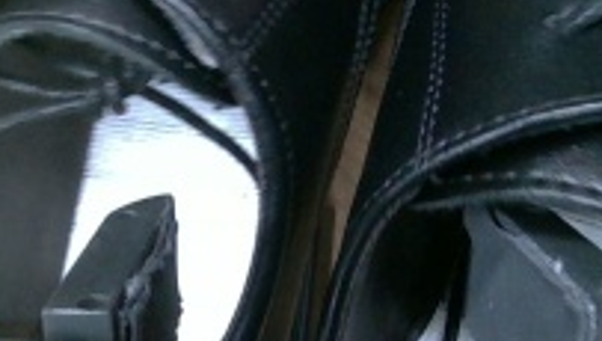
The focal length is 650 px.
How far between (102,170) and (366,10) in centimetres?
10.2

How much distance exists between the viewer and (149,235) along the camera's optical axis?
87 mm

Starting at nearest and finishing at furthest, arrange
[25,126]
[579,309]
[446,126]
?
[579,309]
[446,126]
[25,126]

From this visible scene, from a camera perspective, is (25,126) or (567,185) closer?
(567,185)

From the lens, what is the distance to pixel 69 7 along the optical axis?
0.098 meters

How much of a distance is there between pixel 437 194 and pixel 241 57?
0.118 feet

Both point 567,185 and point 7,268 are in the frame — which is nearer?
point 567,185

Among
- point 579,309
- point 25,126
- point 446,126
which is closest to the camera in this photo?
point 579,309

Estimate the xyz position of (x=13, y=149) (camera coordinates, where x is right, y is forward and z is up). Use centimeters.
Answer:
(-6.8, 14.8, 0.5)

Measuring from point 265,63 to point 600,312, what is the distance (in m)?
0.059

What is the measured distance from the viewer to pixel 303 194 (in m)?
0.115

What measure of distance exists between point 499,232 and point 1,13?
0.083 m

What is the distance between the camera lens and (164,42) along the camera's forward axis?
97mm

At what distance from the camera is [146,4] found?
0.324ft

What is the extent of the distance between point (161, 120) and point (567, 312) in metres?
0.144

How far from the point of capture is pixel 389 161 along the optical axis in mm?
102

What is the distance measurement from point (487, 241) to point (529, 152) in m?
0.014

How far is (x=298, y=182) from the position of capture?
0.110 metres

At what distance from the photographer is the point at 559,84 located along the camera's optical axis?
8.9cm

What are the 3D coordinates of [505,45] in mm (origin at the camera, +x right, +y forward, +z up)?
(30, 97, 18)

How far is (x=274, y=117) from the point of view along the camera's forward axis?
0.103 metres

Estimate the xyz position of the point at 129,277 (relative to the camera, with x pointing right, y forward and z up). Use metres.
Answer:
(-0.021, 0.076, -0.013)
